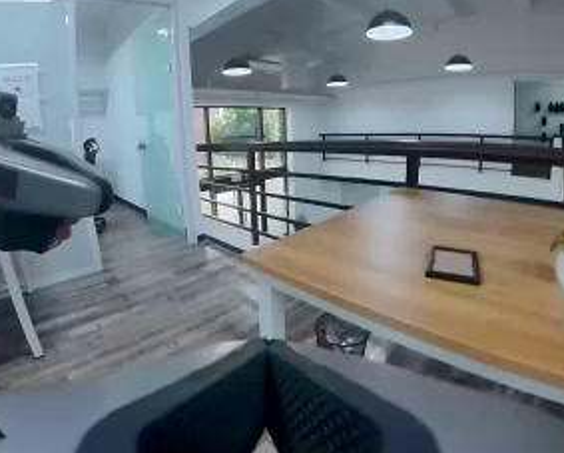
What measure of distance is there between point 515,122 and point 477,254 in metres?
6.283

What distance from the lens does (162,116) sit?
2741 mm

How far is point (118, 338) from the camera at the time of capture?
1547 millimetres

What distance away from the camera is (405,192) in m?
1.320

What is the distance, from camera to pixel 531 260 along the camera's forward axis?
0.619 meters

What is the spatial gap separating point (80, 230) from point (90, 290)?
51.5 centimetres

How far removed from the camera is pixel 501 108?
4.847 meters

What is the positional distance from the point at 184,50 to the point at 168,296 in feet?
7.234

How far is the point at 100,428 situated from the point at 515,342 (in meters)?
0.541

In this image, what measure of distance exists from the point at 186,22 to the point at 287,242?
2.692m

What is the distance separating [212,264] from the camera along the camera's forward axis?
248.0 centimetres

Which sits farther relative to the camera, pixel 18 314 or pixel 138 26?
pixel 138 26

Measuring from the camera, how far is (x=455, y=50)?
183.36 inches

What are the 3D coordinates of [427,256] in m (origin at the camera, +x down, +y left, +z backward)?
(0.076, -0.351, -0.696)

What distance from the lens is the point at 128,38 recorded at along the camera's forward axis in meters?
2.674

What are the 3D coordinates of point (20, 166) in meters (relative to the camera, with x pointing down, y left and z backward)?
(-0.032, 0.153, -0.139)

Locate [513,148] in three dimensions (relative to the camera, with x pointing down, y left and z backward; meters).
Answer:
(-0.319, -1.021, -1.121)

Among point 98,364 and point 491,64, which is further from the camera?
point 491,64

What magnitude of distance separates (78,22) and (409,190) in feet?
9.749

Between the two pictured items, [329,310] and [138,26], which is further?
[138,26]

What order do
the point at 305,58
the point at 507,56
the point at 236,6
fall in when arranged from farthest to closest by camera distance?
the point at 305,58, the point at 507,56, the point at 236,6

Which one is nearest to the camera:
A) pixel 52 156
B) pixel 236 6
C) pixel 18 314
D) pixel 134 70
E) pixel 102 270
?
pixel 52 156

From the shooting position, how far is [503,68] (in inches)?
173.31
